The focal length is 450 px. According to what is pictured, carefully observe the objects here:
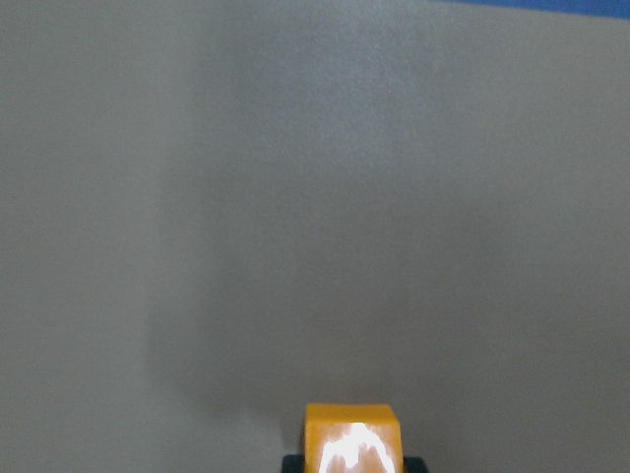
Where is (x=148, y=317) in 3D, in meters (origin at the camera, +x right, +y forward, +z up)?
(-0.065, 0.176, -0.032)

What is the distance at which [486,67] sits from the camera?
18.3 cm

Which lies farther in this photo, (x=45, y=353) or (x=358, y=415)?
(x=45, y=353)

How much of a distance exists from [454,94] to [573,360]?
116 mm

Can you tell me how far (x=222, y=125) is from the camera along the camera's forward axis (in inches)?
7.12

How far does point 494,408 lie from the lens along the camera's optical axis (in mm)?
176

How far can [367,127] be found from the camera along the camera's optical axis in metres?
0.182

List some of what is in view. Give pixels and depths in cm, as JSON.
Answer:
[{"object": "block", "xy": [352, 439], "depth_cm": 14.8}]

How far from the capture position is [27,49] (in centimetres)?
18.2

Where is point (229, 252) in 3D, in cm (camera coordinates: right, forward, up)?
(-3.3, 17.8, -0.7)

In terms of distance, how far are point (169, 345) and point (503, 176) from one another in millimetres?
146

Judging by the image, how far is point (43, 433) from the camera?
0.575 feet

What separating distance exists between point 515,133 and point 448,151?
0.091 feet

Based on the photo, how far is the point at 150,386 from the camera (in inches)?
6.86

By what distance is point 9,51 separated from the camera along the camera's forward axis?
18.2 cm

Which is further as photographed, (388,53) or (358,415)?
(388,53)

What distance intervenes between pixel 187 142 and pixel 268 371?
0.313ft
